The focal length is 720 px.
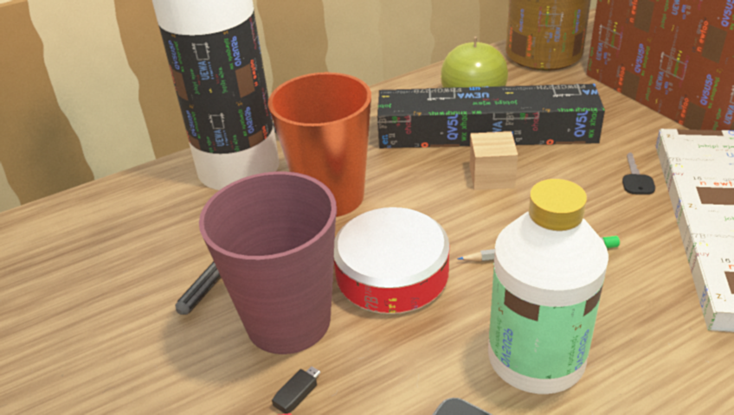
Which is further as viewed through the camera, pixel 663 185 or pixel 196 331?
pixel 663 185

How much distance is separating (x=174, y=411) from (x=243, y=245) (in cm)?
11.7

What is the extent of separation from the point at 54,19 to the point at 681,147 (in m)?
0.61

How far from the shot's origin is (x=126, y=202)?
638mm

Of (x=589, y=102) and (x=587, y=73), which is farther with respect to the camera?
(x=587, y=73)

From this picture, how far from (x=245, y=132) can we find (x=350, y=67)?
36.3cm

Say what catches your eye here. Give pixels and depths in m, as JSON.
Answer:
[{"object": "box", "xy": [489, 113], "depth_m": 0.648}, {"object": "screwdriver", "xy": [197, 290], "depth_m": 0.532}, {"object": "block", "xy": [492, 161], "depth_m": 0.603}, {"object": "key", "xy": [637, 180], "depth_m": 0.614}]

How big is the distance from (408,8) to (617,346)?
1.925 feet

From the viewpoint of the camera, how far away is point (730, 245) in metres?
0.52

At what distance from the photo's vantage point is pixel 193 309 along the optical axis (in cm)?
53.3

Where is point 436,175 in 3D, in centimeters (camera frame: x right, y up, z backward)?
(6.2, 2.9, -64.2)

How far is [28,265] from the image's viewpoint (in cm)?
58.1

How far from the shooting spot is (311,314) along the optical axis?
47.4 centimetres

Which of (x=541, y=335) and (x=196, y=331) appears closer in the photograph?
(x=541, y=335)

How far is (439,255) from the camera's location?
511mm

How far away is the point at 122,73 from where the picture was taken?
31.18 inches

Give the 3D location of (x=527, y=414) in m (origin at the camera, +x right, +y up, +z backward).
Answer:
(0.099, -0.128, -0.447)

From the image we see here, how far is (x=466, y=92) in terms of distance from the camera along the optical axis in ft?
2.22
